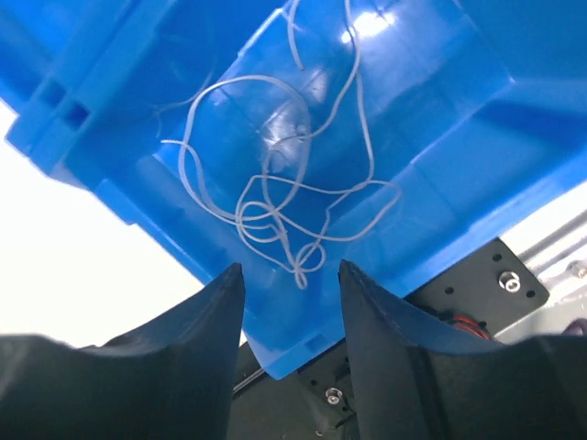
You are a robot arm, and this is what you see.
### Measured from the camera, is pixel (466,168) farther than pixel (393,340)? Write 1 for yes and 0 for no.
1

### How far is pixel (433,339) away from pixel (98,291)? Report lengths in millimeters. Reply in plain English.
Pixel (98,291) lies at a distance from pixel (433,339) of about 313 millimeters.

### What's the camera depth reading for pixel (98,291)? Report lengths in millimeters. Reply in plain English.
Pixel (98,291) appears at a camera distance of 309 millimeters.

### Distance from pixel (104,212) to pixel (466,168)? Report lengths in millimeters. Reply in plain English.
Going straight from pixel (466,168) to pixel (104,212) covers 256 millimeters.

### Pixel (344,190) or pixel (433,339), which one's closer? Reply in plain English.
Measured from the camera, the closer of pixel (433,339) and pixel (344,190) is pixel (433,339).

### camera to pixel (340,224) distance pls
Report lengths in millimeters. Reply in plain English.
Pixel (340,224) is at a depth of 242 millimeters.

### What depth would a depth sensor at the camera report for pixel (104,212)? Report lengths in millimeters. Reply in plain English.
The depth at pixel (104,212) is 278 millimeters.

